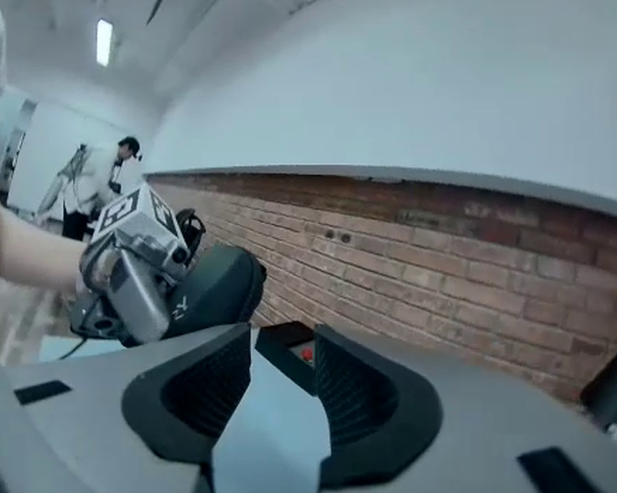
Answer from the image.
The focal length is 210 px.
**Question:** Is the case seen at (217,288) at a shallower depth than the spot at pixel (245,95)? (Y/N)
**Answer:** Y

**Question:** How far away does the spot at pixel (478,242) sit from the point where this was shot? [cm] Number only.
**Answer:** 53.7

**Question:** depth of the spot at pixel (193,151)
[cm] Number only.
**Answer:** 159.9

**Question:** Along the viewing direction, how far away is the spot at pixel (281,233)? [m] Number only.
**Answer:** 0.995

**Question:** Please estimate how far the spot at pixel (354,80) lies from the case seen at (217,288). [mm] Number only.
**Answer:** 943

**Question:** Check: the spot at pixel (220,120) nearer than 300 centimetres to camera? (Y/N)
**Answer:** Y

